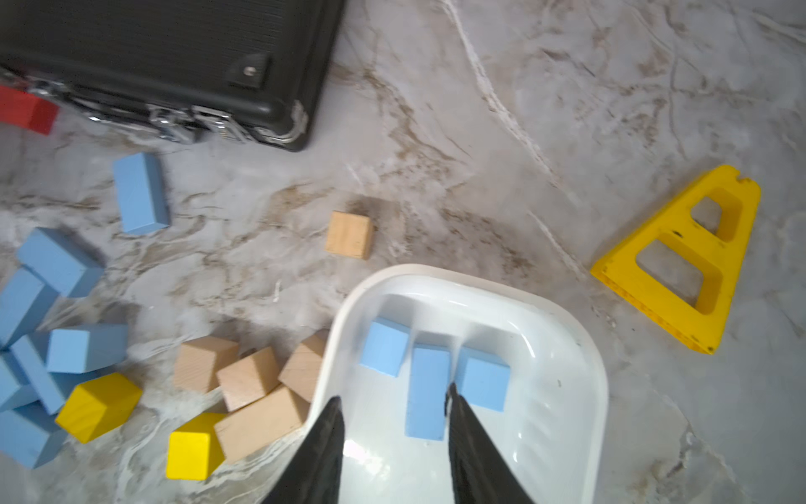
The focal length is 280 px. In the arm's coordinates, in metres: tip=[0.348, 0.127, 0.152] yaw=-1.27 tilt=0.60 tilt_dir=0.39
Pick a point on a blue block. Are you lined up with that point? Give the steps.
Blue block: at (429, 382)
Spot straight below the gripper: (407, 350)
Error right in the image ≈ 0.016 m
Error up in the image ≈ -0.024 m
Image right, in the arm's axes = (cos(yaw), sin(yaw)) = (cos(-1.27), sin(-1.27)) = (0.296, -0.955)
Image up, in the arm's axes = (-sin(yaw), cos(yaw)) = (0.955, 0.296)
Move = error right × image right + error up × image up = 0.016 × (0.296, -0.955) + (-0.024) × (0.955, 0.296) = (-0.018, -0.022) m
New position = tip + move = (0.348, 0.127) + (-0.018, -0.022) = (0.330, 0.105) m
Length of the move = √((-0.018)² + (-0.022)²) = 0.028 m
Lined up (within 0.02 m)? 0.028 ≥ 0.02, so no
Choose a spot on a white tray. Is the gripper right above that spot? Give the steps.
White tray: at (547, 433)
Spot straight below the gripper: (407, 350)
Error right in the image ≈ 0.095 m
Error up in the image ≈ -0.051 m
Image right, in the arm's axes = (cos(yaw), sin(yaw)) = (cos(-1.27), sin(-1.27)) = (0.296, -0.955)
Image up, in the arm's axes = (-sin(yaw), cos(yaw)) = (0.955, 0.296)
Move = error right × image right + error up × image up = 0.095 × (0.296, -0.955) + (-0.051) × (0.955, 0.296) = (-0.021, -0.106) m
New position = tip + move = (0.348, 0.127) + (-0.021, -0.106) = (0.327, 0.021) m
Length of the move = √((-0.021)² + (-0.106)²) = 0.108 m
Lined up (within 0.02 m)? 0.108 ≥ 0.02, so no
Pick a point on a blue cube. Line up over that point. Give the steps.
Blue cube: at (138, 177)
Spot straight below the gripper: (407, 350)
Error right in the image ≈ -0.229 m
Error up in the image ≈ 0.125 m
Image right, in the arm's axes = (cos(yaw), sin(yaw)) = (cos(-1.27), sin(-1.27)) = (0.296, -0.955)
Image up, in the arm's axes = (-sin(yaw), cos(yaw)) = (0.955, 0.296)
Move = error right × image right + error up × image up = -0.229 × (0.296, -0.955) + 0.125 × (0.955, 0.296) = (0.052, 0.256) m
New position = tip + move = (0.348, 0.127) + (0.052, 0.256) = (0.400, 0.383) m
Length of the move = √(0.052² + 0.256²) = 0.261 m
Lined up to begin with (within 0.02 m)? 0.261 ≥ 0.02, so no
